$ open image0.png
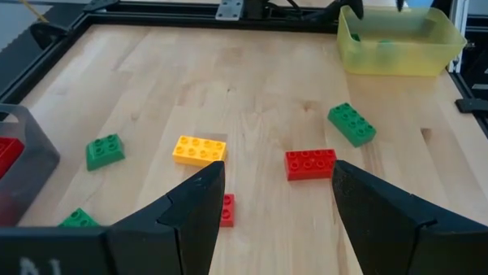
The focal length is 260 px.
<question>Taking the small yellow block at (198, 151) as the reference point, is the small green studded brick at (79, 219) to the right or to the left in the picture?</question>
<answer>left</answer>
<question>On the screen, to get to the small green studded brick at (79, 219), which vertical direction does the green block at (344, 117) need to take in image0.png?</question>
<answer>down</answer>
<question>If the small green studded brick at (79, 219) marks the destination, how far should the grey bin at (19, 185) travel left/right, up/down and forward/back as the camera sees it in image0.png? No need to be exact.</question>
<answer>right 8 centimeters, then down 3 centimeters, then back 1 centimeter</answer>
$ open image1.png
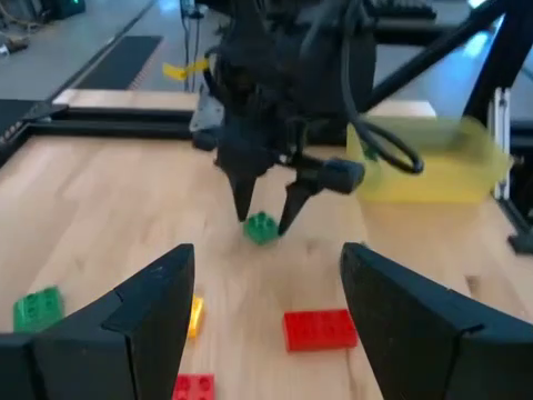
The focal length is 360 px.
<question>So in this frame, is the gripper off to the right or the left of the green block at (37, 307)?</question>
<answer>right</answer>
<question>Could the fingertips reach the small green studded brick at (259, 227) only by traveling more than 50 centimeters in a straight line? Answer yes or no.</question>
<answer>no</answer>
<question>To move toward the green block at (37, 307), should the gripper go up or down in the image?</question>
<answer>down</answer>
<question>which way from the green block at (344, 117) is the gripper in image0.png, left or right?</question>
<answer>left</answer>
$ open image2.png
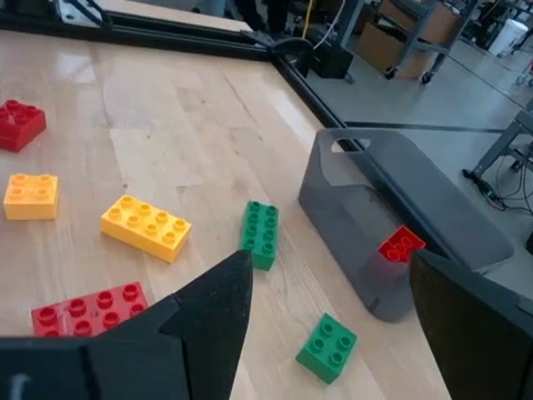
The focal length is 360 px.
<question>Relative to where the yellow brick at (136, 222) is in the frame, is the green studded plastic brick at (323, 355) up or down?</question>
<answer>down</answer>
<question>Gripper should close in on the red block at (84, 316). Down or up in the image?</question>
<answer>down</answer>
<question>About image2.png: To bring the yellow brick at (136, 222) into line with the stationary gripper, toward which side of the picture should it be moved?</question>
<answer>right</answer>
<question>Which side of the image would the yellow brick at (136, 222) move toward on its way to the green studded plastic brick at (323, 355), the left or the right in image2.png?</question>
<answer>right</answer>
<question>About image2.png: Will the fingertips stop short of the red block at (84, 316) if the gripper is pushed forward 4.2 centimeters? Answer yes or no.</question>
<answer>yes</answer>
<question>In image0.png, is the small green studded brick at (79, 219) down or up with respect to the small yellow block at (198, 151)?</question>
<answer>down</answer>
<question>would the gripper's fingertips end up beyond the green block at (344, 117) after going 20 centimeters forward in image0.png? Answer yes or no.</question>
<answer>no</answer>
